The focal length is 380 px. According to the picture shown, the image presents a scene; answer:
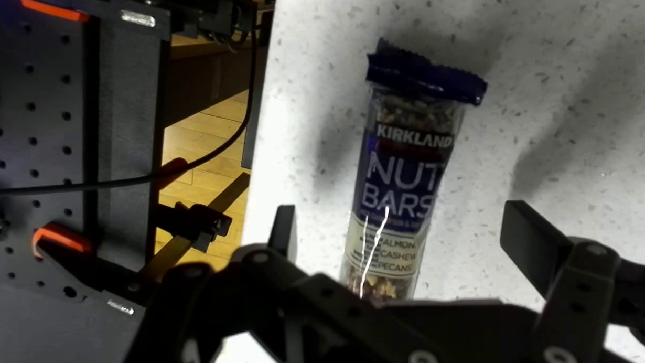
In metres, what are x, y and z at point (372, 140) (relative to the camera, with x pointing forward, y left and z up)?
(0.156, -0.020, 0.017)

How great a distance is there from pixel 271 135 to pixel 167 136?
1077mm

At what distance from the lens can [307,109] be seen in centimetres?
16.9

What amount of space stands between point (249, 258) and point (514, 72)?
0.126 m

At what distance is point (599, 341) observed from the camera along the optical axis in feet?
0.239

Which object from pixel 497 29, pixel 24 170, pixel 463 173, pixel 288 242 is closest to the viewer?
pixel 288 242

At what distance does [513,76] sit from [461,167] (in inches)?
1.68

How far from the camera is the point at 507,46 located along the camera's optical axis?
149mm

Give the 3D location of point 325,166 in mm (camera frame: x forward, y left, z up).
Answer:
(178, -1, 7)

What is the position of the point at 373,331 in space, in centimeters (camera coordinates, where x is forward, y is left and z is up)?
(7.6, -1.0, -3.0)

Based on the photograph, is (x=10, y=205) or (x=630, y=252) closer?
(x=630, y=252)

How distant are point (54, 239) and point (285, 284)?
27.5cm

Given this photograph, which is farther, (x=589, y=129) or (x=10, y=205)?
(x=10, y=205)

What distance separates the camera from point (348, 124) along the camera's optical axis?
0.169 meters

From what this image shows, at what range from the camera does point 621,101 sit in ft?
0.496

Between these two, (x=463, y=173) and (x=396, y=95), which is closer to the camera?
(x=396, y=95)

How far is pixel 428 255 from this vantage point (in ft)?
0.618

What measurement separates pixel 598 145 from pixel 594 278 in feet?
0.298

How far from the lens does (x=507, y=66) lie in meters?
0.152

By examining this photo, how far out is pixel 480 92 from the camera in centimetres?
13.9

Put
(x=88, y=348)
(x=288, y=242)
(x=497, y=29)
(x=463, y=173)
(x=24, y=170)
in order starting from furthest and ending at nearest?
(x=88, y=348)
(x=24, y=170)
(x=463, y=173)
(x=497, y=29)
(x=288, y=242)

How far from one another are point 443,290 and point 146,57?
23.0 cm

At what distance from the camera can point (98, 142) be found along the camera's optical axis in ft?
0.918
